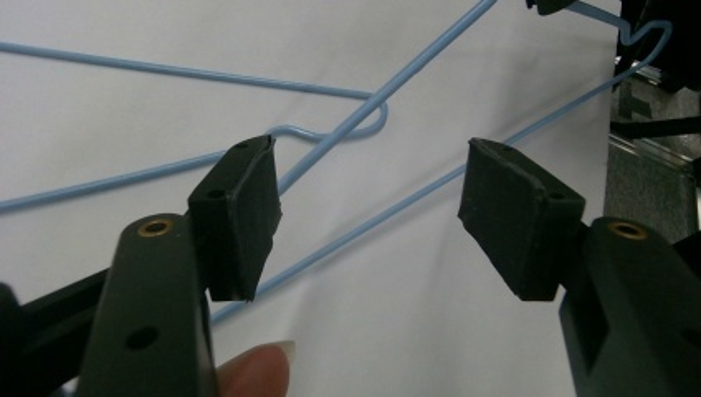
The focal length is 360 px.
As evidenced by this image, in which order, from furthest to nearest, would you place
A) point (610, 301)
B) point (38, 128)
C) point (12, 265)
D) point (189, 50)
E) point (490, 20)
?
point (490, 20)
point (189, 50)
point (38, 128)
point (12, 265)
point (610, 301)

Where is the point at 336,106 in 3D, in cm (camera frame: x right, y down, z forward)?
(-0.9, -5.9, 22.8)

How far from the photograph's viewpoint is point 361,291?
0.594ft

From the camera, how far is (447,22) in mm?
283

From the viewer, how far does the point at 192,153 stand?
19.6cm

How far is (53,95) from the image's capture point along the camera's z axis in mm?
195

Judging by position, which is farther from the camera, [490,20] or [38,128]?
[490,20]

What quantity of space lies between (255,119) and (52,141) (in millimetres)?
104

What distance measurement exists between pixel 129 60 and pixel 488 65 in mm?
244

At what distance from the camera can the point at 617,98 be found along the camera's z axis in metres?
1.239

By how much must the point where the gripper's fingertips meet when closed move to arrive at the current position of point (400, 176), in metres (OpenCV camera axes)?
(0.025, -0.009, 0.107)

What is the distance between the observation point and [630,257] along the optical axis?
68mm

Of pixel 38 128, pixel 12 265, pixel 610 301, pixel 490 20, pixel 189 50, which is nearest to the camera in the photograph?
pixel 610 301

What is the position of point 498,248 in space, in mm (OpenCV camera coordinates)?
(40, 14, 98)

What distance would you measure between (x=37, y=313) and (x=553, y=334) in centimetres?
21.4

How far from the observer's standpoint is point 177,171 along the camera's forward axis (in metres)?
0.190

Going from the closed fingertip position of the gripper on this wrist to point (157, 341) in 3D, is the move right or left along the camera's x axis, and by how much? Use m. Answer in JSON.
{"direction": "left", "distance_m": 0.033}

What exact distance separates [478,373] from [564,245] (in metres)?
0.119

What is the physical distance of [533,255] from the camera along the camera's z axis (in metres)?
0.084

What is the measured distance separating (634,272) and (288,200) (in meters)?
0.156

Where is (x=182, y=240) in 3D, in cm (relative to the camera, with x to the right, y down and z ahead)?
(-3.5, 0.9, 7.4)

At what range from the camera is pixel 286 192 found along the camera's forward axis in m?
0.197

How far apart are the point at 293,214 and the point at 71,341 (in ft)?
0.428

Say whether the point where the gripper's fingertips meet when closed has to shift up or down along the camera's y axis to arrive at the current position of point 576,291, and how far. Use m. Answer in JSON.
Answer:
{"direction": "down", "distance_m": 0.025}

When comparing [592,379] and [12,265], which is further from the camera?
[12,265]

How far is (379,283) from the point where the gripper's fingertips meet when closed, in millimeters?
92
